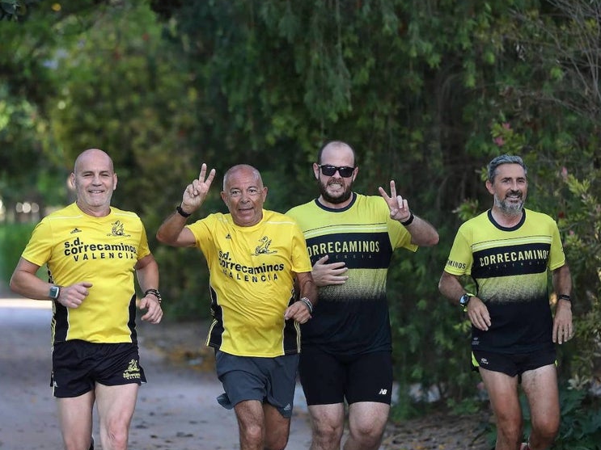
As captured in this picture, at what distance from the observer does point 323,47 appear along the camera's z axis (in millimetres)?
21841

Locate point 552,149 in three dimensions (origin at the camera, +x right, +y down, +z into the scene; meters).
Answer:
(2.00, -0.60, 19.62)

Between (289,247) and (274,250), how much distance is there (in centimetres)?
9

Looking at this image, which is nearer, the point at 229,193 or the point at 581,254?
the point at 229,193

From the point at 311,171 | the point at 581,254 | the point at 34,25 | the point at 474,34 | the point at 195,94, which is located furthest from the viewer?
the point at 195,94

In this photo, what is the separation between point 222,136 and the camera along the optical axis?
31498 millimetres

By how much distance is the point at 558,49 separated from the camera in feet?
61.1

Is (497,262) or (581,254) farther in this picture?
(581,254)

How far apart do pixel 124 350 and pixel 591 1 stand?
240 inches

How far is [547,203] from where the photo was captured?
18.4m

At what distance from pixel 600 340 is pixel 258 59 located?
6.16 metres

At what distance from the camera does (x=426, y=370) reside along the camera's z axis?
77.0 feet

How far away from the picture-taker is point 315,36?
21.7 metres

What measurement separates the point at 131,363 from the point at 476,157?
31.2 feet

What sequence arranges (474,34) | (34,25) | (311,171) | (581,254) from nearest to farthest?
(581,254)
(474,34)
(311,171)
(34,25)

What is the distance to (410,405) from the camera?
23.7 metres

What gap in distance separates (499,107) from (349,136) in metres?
2.88

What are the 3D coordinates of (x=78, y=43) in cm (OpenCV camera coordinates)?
(-446, -366, 4987)

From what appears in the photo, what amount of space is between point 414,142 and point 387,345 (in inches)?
317

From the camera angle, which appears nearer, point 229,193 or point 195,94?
point 229,193

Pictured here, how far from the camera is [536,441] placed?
14743mm

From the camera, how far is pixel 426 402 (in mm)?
23973

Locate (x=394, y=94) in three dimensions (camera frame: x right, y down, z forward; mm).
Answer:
(860, -1201, 22661)
